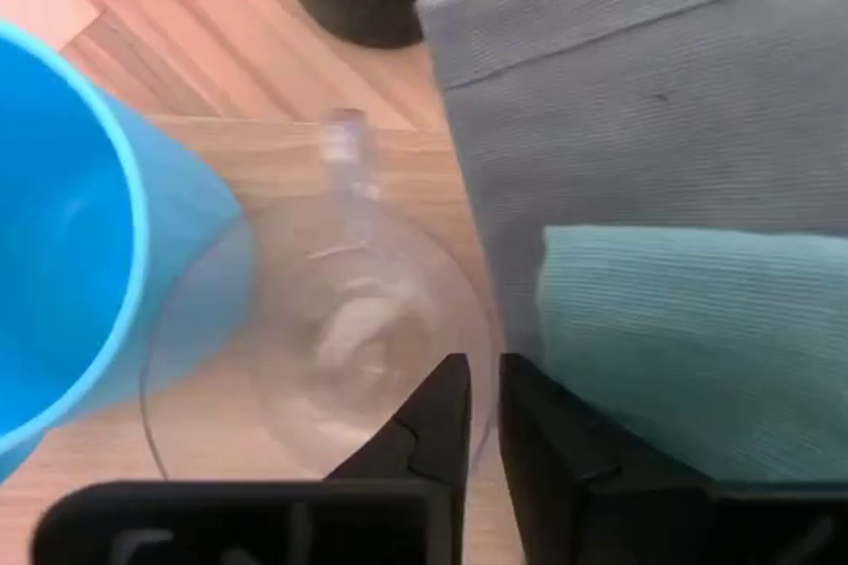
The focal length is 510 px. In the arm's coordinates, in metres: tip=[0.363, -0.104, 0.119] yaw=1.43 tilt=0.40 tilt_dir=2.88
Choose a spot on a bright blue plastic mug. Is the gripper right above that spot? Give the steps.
Bright blue plastic mug: pixel (87, 209)
Going straight down, the gripper lands at: (457, 342)
Error right in the image ≈ -0.131 m
Error up in the image ≈ 0.047 m
Image right, in the arm's axes = (cos(yaw), sin(yaw)) = (cos(1.43), sin(1.43)) = (0.140, 0.990)
Image up, in the arm's axes = (-sin(yaw), cos(yaw)) = (-0.990, 0.140)
Move = error right * image right + error up * image up = -0.131 * (0.140, 0.990) + 0.047 * (-0.990, 0.140) = (-0.065, -0.123) m
Goal = tip + move = (0.363, -0.104) + (-0.065, -0.123) = (0.298, -0.227) m
Distance to move = sqrt((-0.065)^2 + (-0.123)^2) = 0.139 m
Lined up (within 0.02 m)? 0.139 >= 0.02, so no
